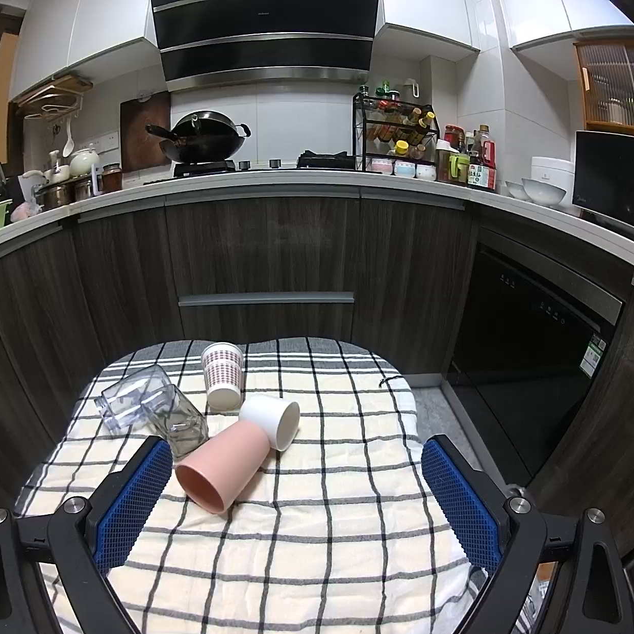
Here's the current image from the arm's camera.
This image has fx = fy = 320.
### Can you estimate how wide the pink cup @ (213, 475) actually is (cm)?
I'd say 6.5 centimeters.

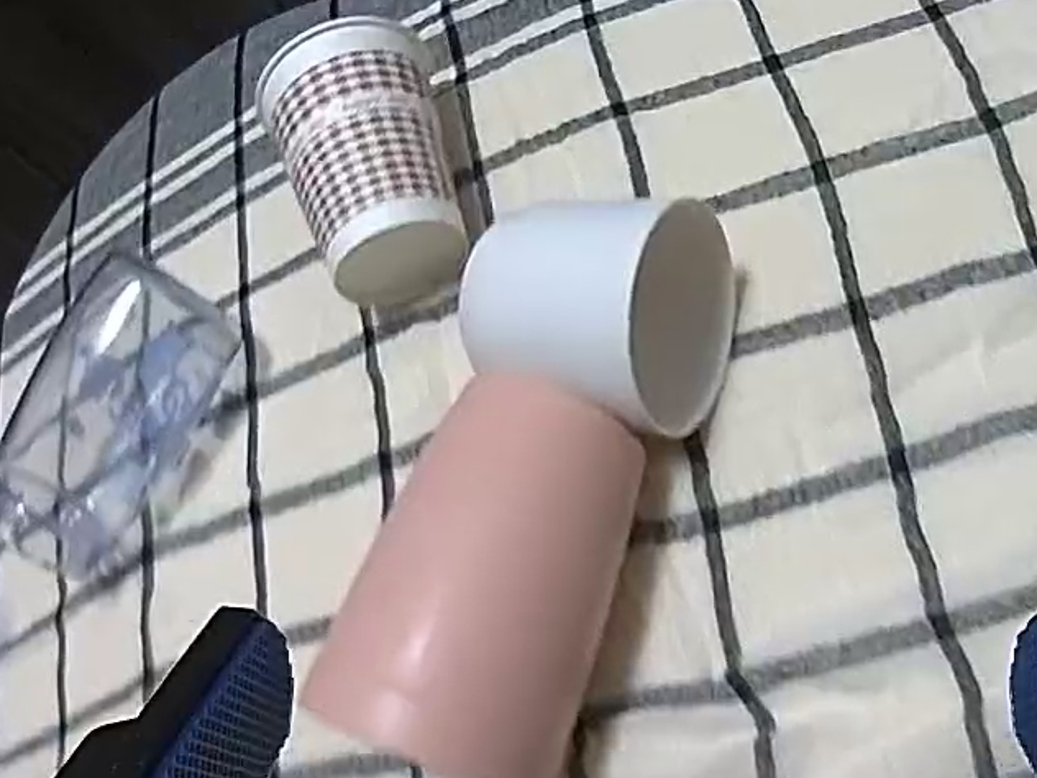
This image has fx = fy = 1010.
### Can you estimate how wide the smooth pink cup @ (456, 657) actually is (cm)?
I'd say 6.5 centimeters.

